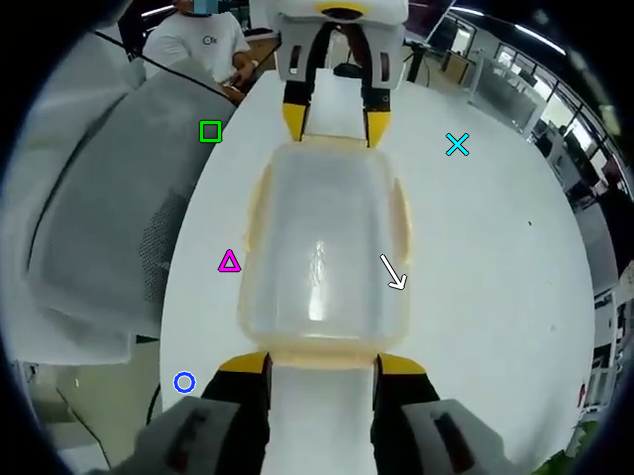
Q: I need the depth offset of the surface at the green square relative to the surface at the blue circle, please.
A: 14.3 cm
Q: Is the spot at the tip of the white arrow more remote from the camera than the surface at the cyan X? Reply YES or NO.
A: NO
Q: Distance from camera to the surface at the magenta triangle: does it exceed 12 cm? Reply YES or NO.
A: YES
